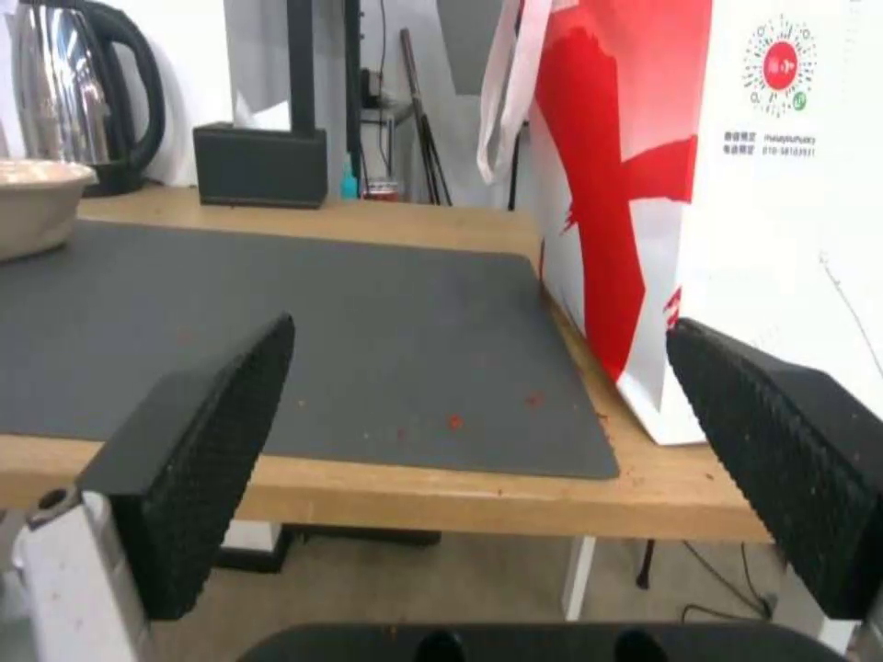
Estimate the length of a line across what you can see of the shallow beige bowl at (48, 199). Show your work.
Real size ≈ 11.0 cm
Edge pixels: (48, 160), (48, 249)
Size in pixels = 249 - 160 = 89 px
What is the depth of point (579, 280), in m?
0.365
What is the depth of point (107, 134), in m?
0.755
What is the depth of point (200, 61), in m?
0.816
